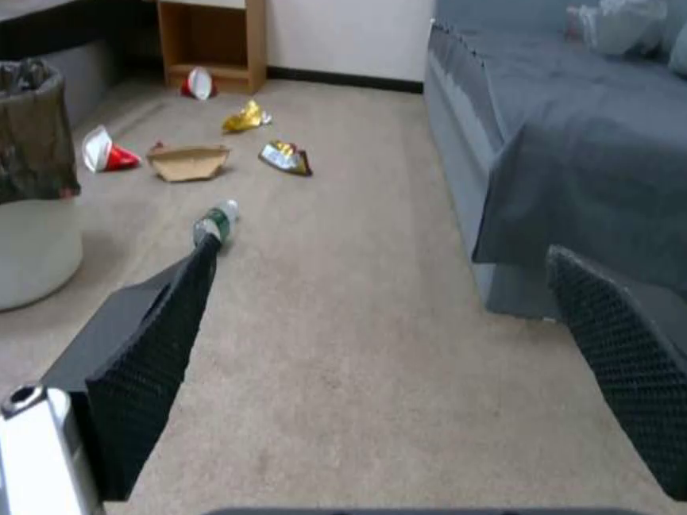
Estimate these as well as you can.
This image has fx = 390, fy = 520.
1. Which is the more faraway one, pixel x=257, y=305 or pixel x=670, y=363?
pixel x=257, y=305
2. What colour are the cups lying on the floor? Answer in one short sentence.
The cups are red and white.
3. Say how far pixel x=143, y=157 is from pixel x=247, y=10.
Around 70.4 centimeters, point to point.
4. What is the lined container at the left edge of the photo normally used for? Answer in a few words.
Holding rubbish
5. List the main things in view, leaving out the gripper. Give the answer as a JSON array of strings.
["trash can with a dark liner", "paper cups", "cardboard food tray", "crumpled snack wrappers", "plastic bottle", "wooden cabinet", "covered couch or bed", "clear plastic bag"]
